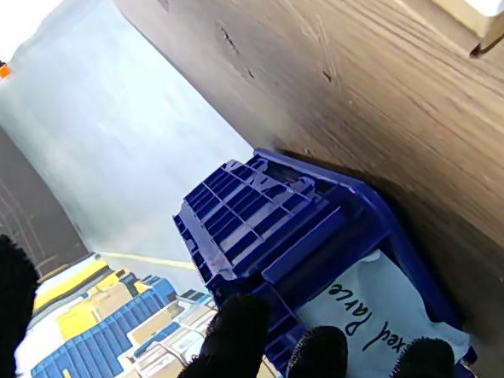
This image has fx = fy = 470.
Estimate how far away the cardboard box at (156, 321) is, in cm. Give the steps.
Real size ~ 8.5 cm
Endpoints: (130, 341), (180, 304)
Size in the image = sqrt((180 - 130)**2 + (341 - 304)**2) = 62 px
Depth = focal length * real size / size in the image = 470 * 8.5 / 62 = 64.4 cm
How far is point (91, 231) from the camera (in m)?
0.79
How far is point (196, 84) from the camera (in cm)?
75.2
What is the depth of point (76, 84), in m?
0.92
